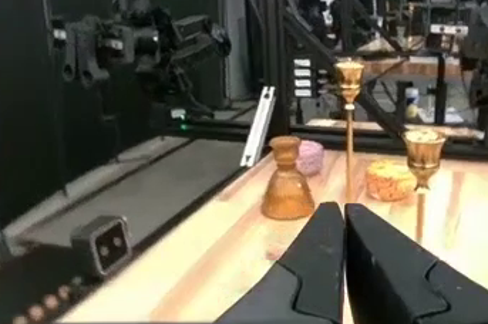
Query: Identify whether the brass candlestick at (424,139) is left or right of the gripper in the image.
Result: right
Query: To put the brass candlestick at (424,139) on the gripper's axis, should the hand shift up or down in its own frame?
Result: down
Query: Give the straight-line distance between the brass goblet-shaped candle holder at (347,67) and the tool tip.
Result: 35 cm
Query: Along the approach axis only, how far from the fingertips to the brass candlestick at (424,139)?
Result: 22 cm
